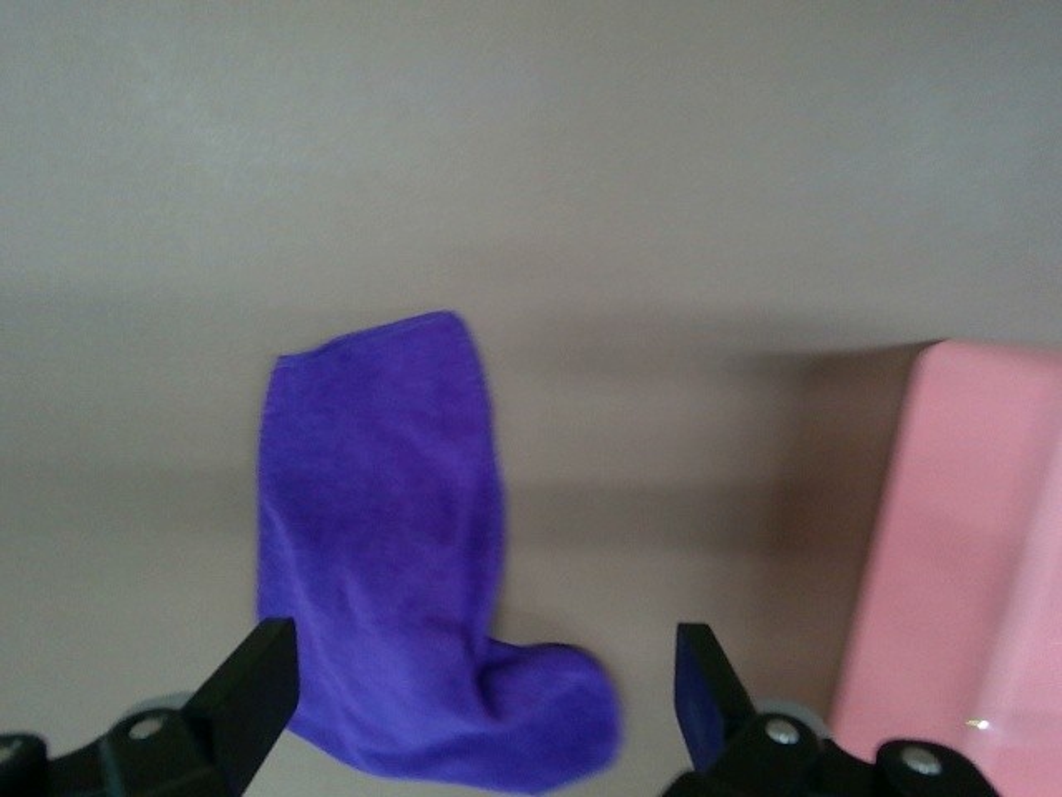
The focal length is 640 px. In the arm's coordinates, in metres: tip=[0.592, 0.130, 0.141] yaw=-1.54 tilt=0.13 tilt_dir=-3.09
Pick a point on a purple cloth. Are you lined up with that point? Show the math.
Purple cloth: pixel (382, 510)
Spot straight below the gripper: (507, 453)
Gap right in the image: about -0.059 m
Gap up in the image: about -0.023 m
Image right, in the arm's axes = (cos(yaw), sin(yaw)) = (cos(-1.54), sin(-1.54)) = (0.031, -1.000)
Image up, in the arm's axes = (-sin(yaw), cos(yaw)) = (1.000, 0.031)
Move = gap right * image right + gap up * image up = -0.059 * (0.031, -1.000) + (-0.023) * (1.000, 0.031) = (-0.025, 0.058) m
Goal = tip + move = (0.592, 0.130) + (-0.025, 0.058) = (0.567, 0.188) m
Distance to move = sqrt((-0.025)^2 + 0.058^2) = 0.063 m
Lined up (within 0.02 m)? 0.063 >= 0.02, so no
